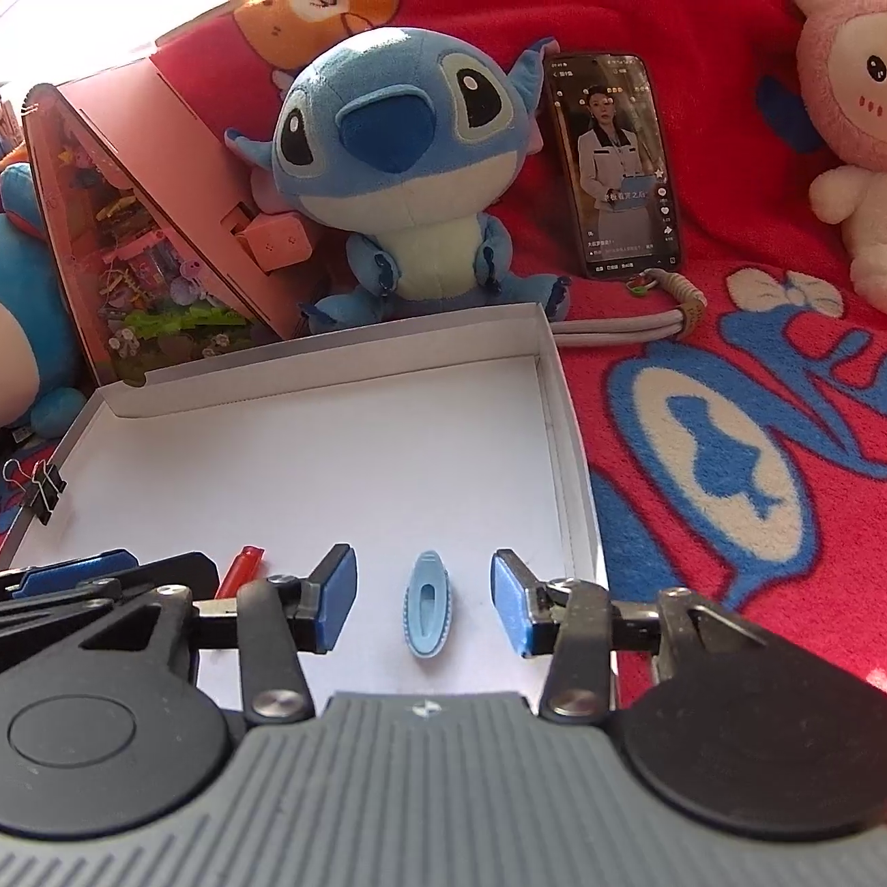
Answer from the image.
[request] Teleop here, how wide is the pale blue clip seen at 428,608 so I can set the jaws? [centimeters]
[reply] 1.7 centimeters
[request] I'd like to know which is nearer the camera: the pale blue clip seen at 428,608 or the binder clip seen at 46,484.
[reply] the pale blue clip
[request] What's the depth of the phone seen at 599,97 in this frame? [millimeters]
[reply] 277 millimeters
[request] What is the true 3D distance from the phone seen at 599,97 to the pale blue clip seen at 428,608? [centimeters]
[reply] 33.1 centimeters
